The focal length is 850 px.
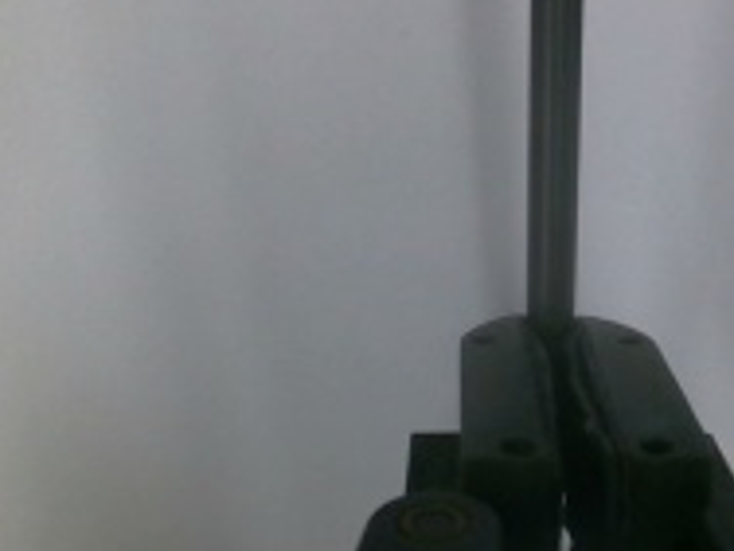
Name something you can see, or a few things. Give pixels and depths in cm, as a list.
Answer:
- pen (556, 84): 9.8 cm

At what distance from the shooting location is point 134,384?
6.39 inches

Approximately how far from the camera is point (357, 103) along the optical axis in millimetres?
152

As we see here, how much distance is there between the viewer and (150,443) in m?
0.162

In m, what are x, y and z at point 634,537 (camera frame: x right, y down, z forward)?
(0.023, 0.023, 0.070)

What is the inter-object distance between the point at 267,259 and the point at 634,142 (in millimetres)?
68

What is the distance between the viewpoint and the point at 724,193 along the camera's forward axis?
0.137 m

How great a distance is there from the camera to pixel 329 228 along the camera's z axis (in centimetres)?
15.3

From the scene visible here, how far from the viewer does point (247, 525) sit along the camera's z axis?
158mm

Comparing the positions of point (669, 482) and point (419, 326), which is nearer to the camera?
point (669, 482)

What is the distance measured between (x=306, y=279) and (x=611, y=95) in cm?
6.2

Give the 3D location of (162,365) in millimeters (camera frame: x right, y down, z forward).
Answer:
(-37, 17, 161)

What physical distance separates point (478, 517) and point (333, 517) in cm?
9.1

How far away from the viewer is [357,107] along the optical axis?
0.499 feet

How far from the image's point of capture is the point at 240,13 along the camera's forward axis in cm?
15.7

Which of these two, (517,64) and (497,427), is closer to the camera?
(497,427)

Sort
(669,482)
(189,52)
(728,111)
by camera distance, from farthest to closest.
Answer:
(189,52) > (728,111) > (669,482)

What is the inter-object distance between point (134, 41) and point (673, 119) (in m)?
0.096
